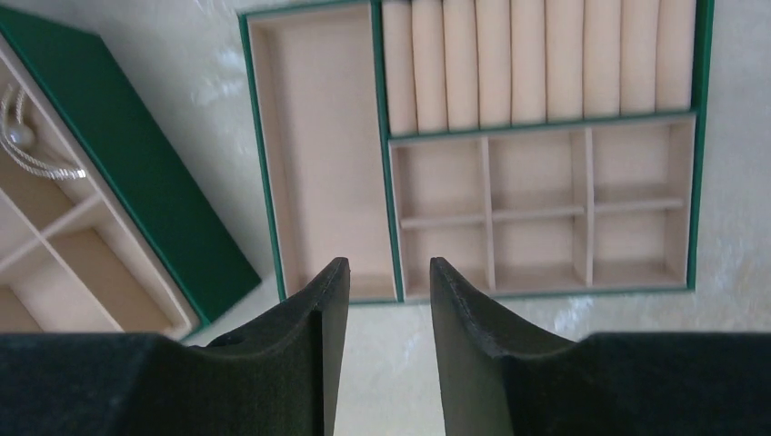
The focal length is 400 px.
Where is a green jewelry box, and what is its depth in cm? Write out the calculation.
Position in the image: (547, 197)
Endpoints: (259, 151), (702, 151)
Apparent size = 702 - 259 = 443 px
Physical size ~ 21.7 cm
Distance from the camera = focal length * physical size / apparent size = 400 * 21.7 / 443 = 19.6 cm
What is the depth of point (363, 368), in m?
0.249
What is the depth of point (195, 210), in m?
0.222
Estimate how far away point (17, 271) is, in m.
0.240
